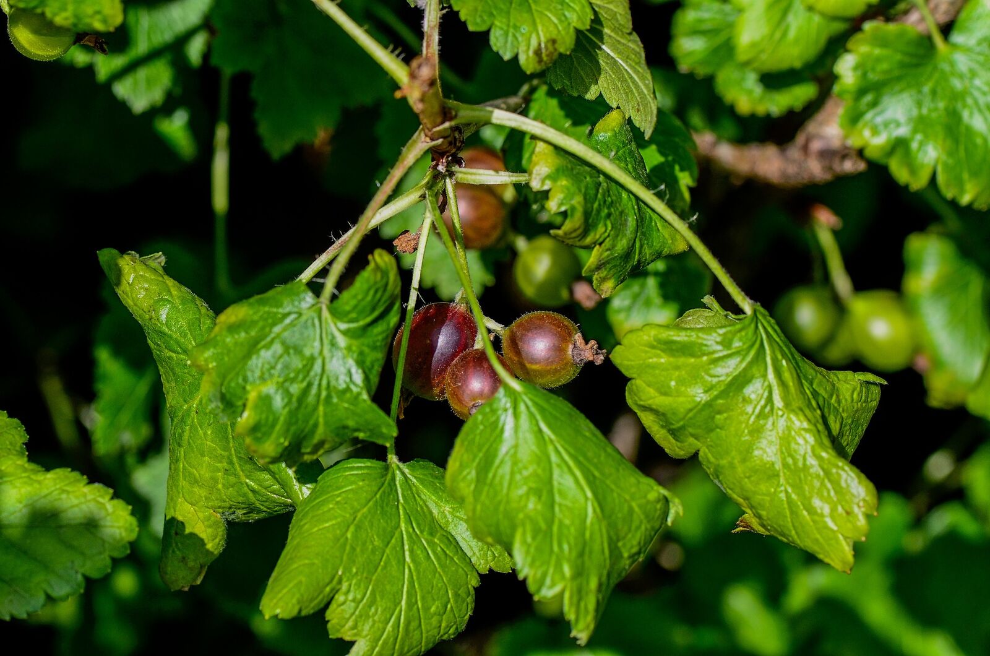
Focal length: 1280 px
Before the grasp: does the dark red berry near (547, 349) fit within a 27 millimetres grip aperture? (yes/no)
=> Yes.
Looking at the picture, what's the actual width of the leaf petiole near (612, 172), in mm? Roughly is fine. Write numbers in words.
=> Two millimetres.
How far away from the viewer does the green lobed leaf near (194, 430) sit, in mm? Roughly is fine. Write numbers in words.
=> Two hundred fourteen millimetres.
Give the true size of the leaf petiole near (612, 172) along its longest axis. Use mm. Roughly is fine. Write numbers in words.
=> Fifty-seven millimetres.
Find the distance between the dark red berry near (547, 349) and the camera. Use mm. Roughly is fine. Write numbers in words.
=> Two hundred thirteen millimetres.
